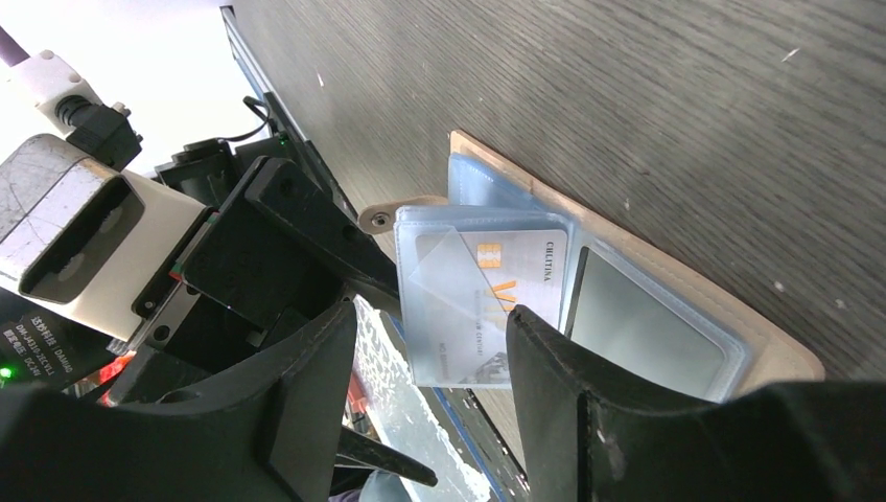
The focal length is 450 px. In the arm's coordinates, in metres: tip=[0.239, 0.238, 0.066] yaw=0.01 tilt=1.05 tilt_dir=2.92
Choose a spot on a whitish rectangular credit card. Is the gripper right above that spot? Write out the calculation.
Whitish rectangular credit card: pixel (512, 277)
Going straight down, the gripper lands at: (492, 284)
Gap right in the image ≈ 0.002 m
Gap up in the image ≈ 0.001 m
Image right, in the arm's axes = (cos(yaw), sin(yaw)) = (cos(0.01), sin(0.01)) = (1.000, 0.010)
Image up, in the arm's axes = (-sin(yaw), cos(yaw)) = (-0.010, 1.000)
Move = gap right · image right + gap up · image up = 0.002 · (1.000, 0.010) + 0.001 · (-0.010, 1.000) = (0.002, 0.001) m
Target = tip + move = (0.239, 0.238) + (0.002, 0.001) = (0.241, 0.239) m
Length of the move = √(0.002² + 0.001²) = 0.002 m
Lined up (within 0.02 m)? 0.002 < 0.02, so yes
